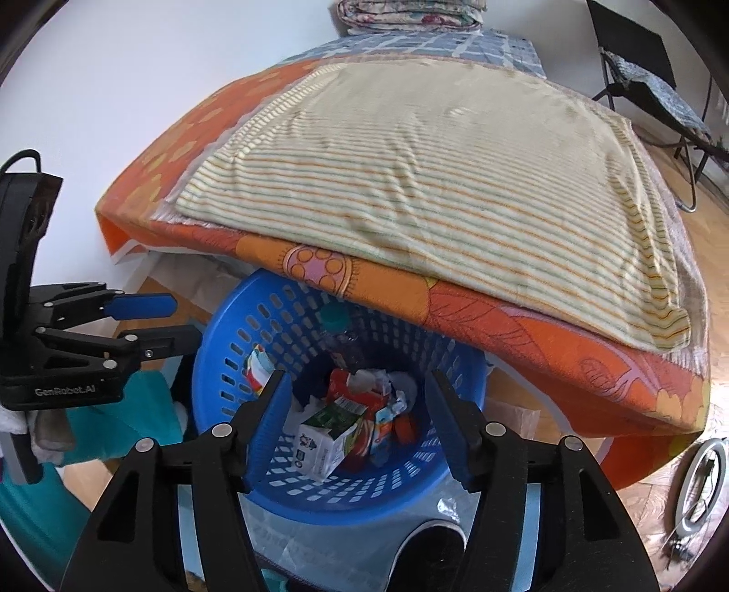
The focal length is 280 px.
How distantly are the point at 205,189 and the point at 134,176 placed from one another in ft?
1.372

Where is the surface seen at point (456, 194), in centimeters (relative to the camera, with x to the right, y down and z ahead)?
(7.5, -8.3, 19.4)

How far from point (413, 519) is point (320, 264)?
39.1cm

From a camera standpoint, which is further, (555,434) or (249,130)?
(555,434)

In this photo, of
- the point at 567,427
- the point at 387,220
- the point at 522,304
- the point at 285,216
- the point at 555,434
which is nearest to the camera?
the point at 522,304

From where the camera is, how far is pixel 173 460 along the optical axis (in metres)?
0.061

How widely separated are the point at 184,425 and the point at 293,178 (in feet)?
1.345

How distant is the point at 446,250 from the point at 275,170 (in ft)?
0.618

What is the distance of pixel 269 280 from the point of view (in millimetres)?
283

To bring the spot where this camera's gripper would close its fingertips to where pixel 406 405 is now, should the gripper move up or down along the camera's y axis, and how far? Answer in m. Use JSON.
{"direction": "down", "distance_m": 0.109}

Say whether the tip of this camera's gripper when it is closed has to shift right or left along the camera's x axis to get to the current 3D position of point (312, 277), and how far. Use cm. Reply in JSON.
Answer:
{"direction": "left", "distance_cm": 3.2}

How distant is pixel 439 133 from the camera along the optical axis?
9.25 inches

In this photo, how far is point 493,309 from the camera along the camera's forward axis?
156mm

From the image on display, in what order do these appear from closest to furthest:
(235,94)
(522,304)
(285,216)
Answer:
1. (522,304)
2. (285,216)
3. (235,94)

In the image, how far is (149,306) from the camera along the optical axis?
0.548 feet

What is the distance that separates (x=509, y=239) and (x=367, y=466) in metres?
0.332

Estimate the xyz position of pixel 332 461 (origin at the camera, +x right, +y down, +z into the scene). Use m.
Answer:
(-0.027, 0.163, 0.255)

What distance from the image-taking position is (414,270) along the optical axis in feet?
0.571

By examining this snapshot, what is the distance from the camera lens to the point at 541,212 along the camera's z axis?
0.175 m

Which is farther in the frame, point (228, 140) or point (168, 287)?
point (168, 287)

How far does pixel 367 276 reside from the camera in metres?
0.181

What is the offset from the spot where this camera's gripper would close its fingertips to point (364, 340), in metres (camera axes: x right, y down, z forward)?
(0.007, 0.019, 0.279)

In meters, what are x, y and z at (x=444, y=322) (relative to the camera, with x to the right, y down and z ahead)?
(0.051, 0.011, 0.159)

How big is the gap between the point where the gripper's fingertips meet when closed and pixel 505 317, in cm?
9.4

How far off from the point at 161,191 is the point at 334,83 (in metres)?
0.327

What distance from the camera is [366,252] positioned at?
18.5 centimetres
